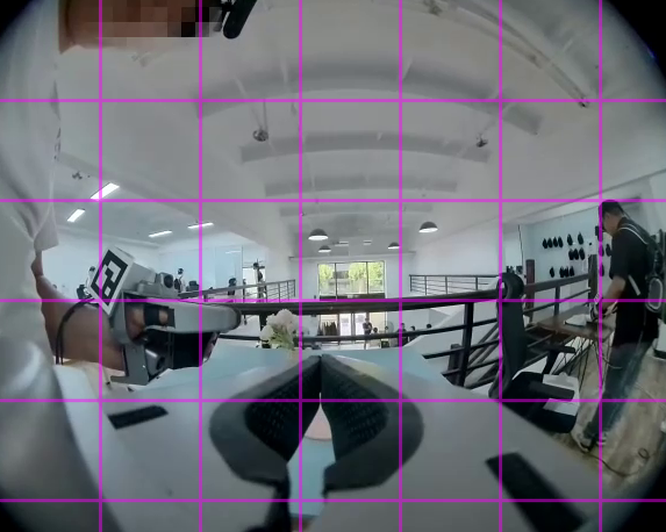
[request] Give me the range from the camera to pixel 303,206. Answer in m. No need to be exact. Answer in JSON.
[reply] {"answer_m": 5.5}
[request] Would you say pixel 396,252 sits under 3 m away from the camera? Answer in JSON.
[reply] {"answer": false}
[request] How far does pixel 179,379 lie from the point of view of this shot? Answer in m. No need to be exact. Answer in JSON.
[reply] {"answer_m": 0.5}
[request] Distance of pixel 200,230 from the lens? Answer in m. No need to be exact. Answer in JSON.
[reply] {"answer_m": 4.9}
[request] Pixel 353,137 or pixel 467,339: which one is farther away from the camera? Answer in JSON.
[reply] {"answer": "pixel 353,137"}
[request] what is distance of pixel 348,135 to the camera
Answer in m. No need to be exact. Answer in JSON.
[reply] {"answer_m": 3.0}
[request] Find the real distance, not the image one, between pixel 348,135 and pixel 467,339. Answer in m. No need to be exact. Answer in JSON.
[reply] {"answer_m": 3.7}
